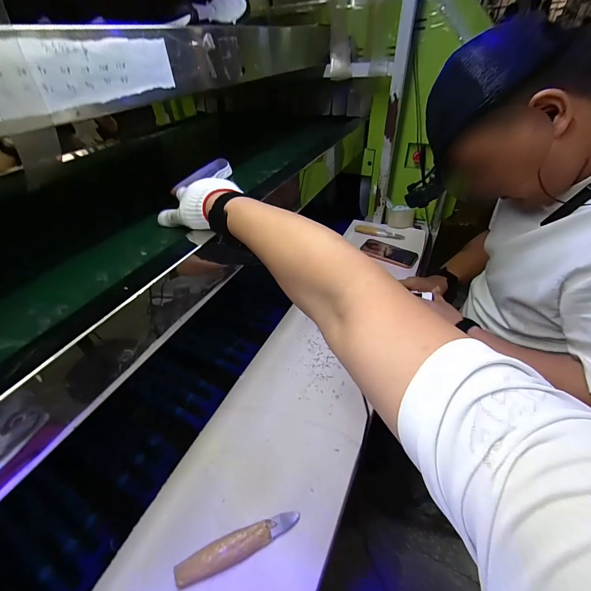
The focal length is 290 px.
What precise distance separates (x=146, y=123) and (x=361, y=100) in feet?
3.191

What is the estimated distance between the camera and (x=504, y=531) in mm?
140

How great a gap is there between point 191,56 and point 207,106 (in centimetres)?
84.0

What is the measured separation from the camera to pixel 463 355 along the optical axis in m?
0.192

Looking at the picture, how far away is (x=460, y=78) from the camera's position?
16.02 inches

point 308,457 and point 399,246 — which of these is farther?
point 399,246

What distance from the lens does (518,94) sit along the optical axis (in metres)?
0.383

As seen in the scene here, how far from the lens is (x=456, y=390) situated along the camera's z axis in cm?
17.6

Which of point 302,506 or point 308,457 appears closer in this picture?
point 302,506

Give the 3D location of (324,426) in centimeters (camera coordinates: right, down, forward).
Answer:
(5.1, 22.9, 50.2)

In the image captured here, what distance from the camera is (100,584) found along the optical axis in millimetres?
372

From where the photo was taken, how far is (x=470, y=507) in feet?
0.517

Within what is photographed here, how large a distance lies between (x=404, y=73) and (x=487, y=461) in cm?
89.1

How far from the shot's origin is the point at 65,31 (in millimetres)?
293

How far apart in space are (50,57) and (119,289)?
0.789 feet

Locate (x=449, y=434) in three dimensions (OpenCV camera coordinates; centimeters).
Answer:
(9.1, 8.2, 16.9)

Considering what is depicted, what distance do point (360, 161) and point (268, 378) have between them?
32.05 inches

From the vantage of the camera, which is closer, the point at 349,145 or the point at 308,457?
the point at 308,457

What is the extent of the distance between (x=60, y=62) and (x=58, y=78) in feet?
0.051

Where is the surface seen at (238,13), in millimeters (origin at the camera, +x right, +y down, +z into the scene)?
(-114, -562, 572)

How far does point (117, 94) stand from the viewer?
13.78 inches

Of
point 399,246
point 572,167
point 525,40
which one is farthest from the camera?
point 399,246

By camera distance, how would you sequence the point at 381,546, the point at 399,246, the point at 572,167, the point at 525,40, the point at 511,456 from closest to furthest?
1. the point at 511,456
2. the point at 525,40
3. the point at 572,167
4. the point at 381,546
5. the point at 399,246
